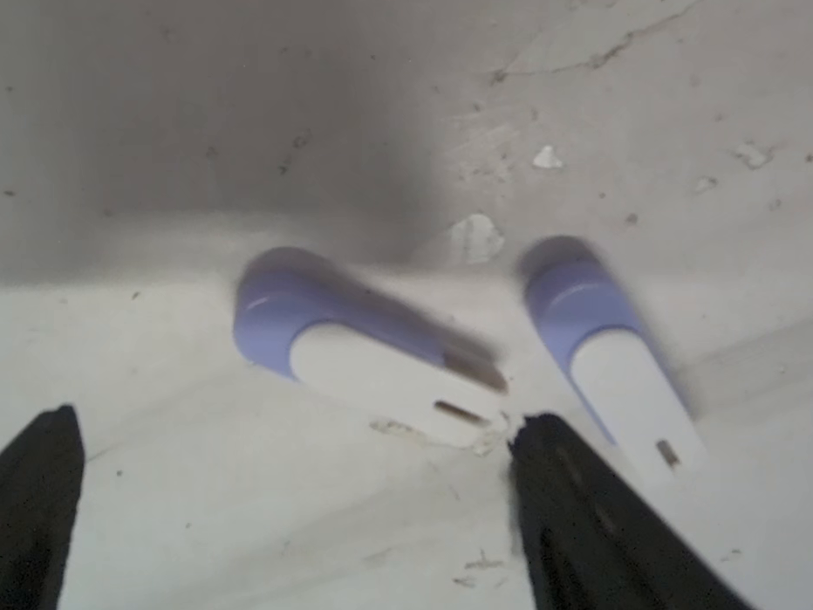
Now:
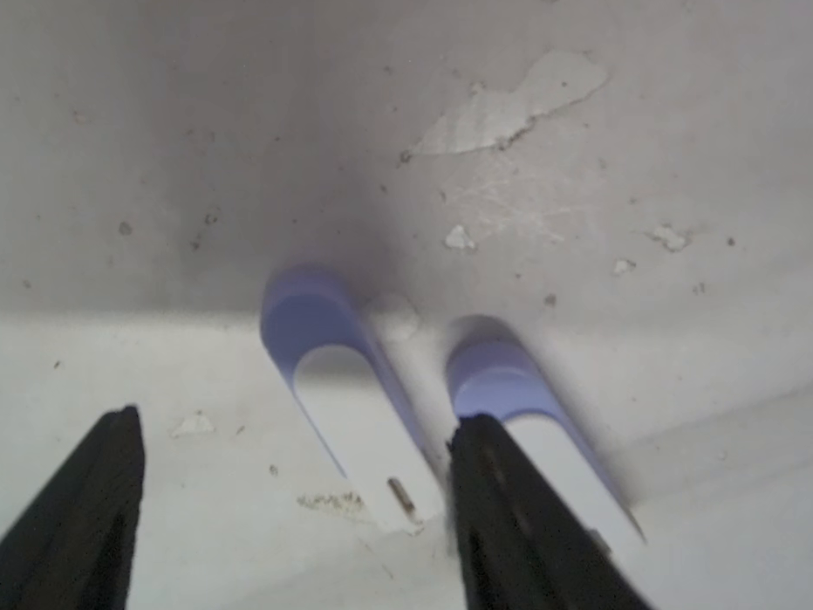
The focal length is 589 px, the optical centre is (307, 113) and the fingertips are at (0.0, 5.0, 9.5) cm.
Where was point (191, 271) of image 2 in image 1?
[279, 196]
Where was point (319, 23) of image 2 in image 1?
out of view
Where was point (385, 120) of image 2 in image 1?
[482, 37]
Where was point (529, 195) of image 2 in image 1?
[619, 113]
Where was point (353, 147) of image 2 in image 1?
[449, 64]
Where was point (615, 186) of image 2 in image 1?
[703, 103]
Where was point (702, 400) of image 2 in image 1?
[769, 316]
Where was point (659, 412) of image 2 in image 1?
[727, 328]
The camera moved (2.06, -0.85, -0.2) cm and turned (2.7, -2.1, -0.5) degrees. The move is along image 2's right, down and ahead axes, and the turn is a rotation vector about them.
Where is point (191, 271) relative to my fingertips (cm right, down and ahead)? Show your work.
Match in image 1: (279, 196)
Lens distortion: small
With the camera's turn undone = (279, 196) rotated by (-2.7, 2.1, 0.5) degrees = (300, 224)
Disparity in x = 300 - 191 = 109 px
Pixels from centre = 300 - 307 = -7 px
Depth = (focal length × move right - pixels from centre × move ahead) / disparity = (589 × 2.06 - (-7) × (-0.2)) / 109 = (1213.34 - 1.4) / 109 = 1211.94 / 109 = 11.1 cm
Right of the camera ≈ -2.2 cm
Down from the camera ≈ 2.8 cm
Offset = (right, down, depth) - fingertips = (-2.2, 2.8, 11.1) - (0.0, 5.0, 9.5) = (-2.2, -2.2, 1.6) cm
Is that point where the fingertips would close? no
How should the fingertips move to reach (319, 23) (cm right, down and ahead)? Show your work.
Match in image 1: out of view, so can't triangulate
Depth ≈ 9.9 cm
Right of the camera = (x - centre x) × depth / focal length = (319 - 307) × 9.9 / 589 = 0.2 cm
Down from the camera = (y - centre y) × depth / focal length = (23 - 113) × 9.9 / 589 = -1.5 cm
Offset = (right, down, depth) - fingertips = (0.2, -1.5, 9.9) - (0.0, 5.0, 9.5) = (0.2, -6.5, 0.4) cm
Is that point where the fingertips would close? no
